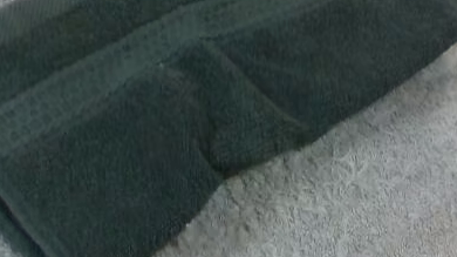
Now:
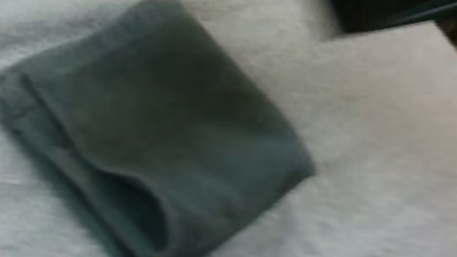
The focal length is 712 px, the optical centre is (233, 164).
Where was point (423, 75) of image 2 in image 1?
out of view
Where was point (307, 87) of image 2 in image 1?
out of view
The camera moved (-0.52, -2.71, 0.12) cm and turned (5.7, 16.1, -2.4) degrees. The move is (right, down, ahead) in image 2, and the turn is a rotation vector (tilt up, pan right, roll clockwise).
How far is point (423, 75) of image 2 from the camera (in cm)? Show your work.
Same point in image 1: out of view, so can't triangulate
Depth ~ 58.7 cm
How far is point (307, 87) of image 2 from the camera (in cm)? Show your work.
Same point in image 1: out of view, so can't triangulate
Depth ~ 50.7 cm
